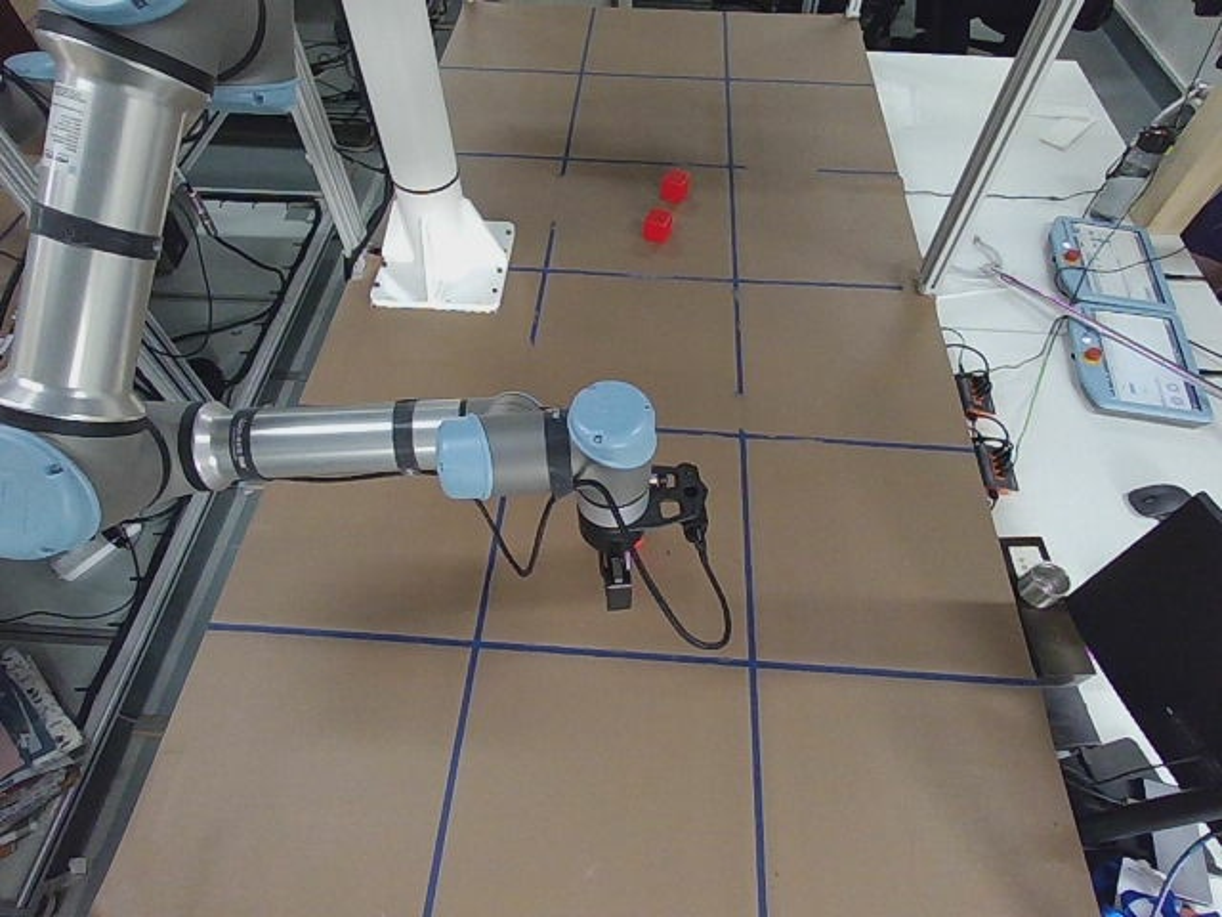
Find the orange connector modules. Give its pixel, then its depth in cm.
(993, 455), 129.3 cm
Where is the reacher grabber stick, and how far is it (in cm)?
(997, 268), 164.8 cm
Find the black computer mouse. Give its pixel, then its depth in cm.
(1158, 501), 125.9 cm
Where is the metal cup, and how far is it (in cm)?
(1039, 587), 108.4 cm
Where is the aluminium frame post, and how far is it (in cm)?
(1035, 50), 104.6 cm
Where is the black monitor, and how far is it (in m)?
(1152, 623), 0.856 m
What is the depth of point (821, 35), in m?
2.082
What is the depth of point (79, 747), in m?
1.593
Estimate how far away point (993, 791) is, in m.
0.912
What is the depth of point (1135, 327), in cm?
150.9
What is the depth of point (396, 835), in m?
0.887
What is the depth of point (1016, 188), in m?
1.834
